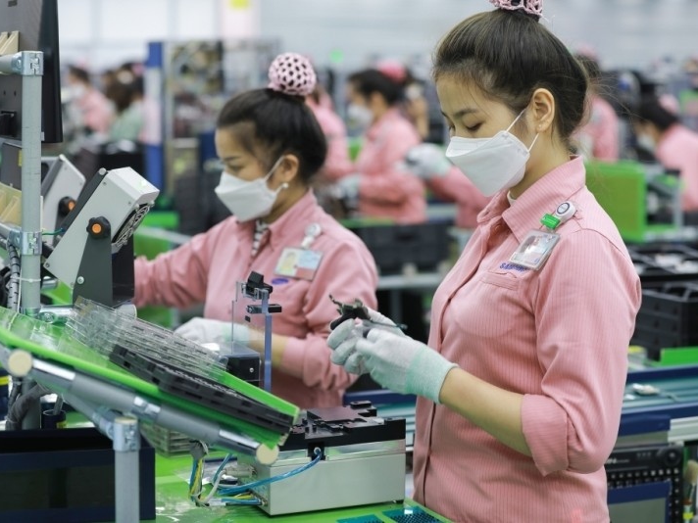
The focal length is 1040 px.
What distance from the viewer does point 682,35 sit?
58.6ft

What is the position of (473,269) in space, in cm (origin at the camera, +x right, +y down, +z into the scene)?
(24, 2, 201)

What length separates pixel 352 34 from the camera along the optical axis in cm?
1587

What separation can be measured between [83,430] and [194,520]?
26 cm

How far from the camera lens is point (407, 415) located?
274cm

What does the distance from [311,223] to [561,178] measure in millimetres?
1043

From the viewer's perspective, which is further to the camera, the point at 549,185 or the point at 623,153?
the point at 623,153

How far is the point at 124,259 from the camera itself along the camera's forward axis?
6.89 feet

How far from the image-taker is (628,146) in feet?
33.4

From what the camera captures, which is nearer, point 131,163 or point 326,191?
point 326,191

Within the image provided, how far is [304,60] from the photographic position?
293 centimetres

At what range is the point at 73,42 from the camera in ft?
53.3

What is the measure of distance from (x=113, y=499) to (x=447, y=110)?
93 centimetres

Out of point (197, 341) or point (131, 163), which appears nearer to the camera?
point (197, 341)

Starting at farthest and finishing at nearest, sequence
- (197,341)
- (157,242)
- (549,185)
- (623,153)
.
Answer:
(623,153) > (157,242) > (197,341) > (549,185)

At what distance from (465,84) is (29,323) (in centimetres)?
89

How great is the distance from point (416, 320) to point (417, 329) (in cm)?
13

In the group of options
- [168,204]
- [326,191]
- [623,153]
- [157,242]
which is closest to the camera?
[326,191]

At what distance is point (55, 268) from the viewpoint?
2.02 metres

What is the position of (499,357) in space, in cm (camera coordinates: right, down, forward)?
(27, 17, 187)

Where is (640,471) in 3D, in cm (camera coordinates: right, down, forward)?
(75, 54, 269)

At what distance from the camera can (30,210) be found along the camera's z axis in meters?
1.85

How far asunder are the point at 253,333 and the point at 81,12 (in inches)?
600
